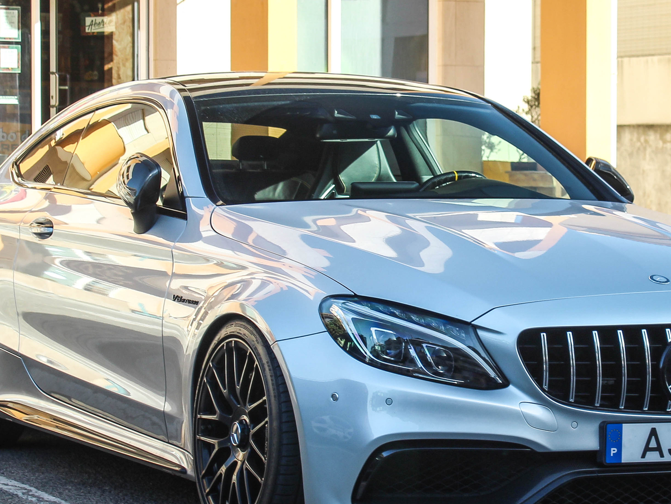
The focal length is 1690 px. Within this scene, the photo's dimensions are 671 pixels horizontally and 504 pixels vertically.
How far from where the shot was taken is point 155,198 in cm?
573

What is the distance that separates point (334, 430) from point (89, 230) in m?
1.79

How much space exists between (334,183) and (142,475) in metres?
1.52

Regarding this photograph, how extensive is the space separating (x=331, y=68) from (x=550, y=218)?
541 inches

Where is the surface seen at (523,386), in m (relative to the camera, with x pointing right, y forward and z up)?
(0.51, 4.60, -0.37)

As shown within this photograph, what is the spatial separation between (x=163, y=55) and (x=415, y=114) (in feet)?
40.5

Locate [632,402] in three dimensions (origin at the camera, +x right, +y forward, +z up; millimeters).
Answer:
(827, 4680, -419)

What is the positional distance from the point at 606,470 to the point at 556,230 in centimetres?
94

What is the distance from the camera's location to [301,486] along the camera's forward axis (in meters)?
4.85

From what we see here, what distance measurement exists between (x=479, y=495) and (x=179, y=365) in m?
1.18

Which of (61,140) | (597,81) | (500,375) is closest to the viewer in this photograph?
(500,375)

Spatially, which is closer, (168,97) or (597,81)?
(168,97)

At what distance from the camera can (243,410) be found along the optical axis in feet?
16.5

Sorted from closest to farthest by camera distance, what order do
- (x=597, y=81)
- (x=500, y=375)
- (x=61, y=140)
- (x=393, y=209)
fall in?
(x=500, y=375) < (x=393, y=209) < (x=61, y=140) < (x=597, y=81)

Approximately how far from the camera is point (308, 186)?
19.0 feet

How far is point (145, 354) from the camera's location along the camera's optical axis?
222 inches

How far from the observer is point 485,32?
19279 millimetres

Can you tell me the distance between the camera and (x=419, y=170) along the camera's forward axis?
6024mm

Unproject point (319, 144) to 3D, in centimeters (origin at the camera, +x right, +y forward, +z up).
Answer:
(-6, 595, 38)

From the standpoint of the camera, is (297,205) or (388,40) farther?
(388,40)

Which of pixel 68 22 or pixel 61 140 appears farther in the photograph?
pixel 68 22

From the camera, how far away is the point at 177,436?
5.45 meters

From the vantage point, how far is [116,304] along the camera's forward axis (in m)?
5.82
